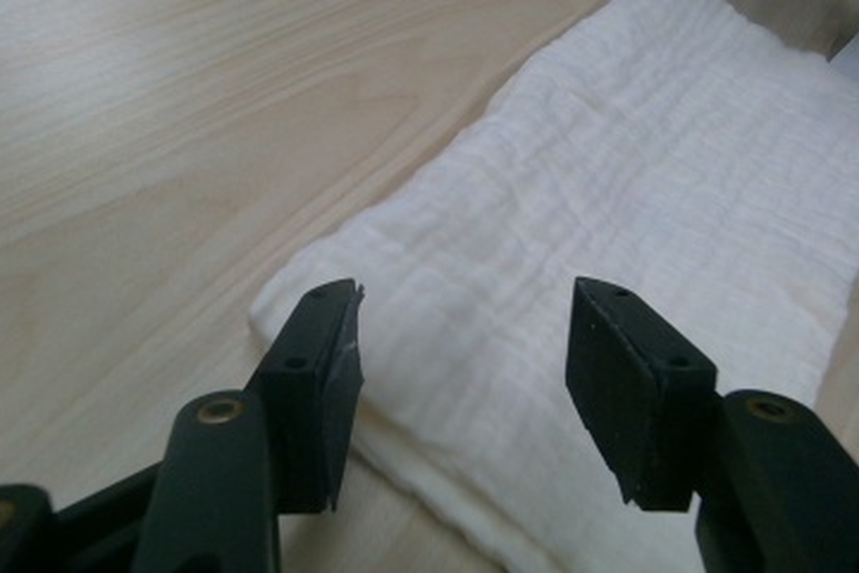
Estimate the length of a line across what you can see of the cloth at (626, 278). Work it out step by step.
True size ≈ 14.0 cm
Endpoints: (442, 154), (812, 404)
Size in the image = √((812 - 442)² + (404 - 154)²) = 447 px
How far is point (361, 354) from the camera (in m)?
0.132
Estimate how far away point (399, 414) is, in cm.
12.9
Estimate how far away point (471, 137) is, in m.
0.180
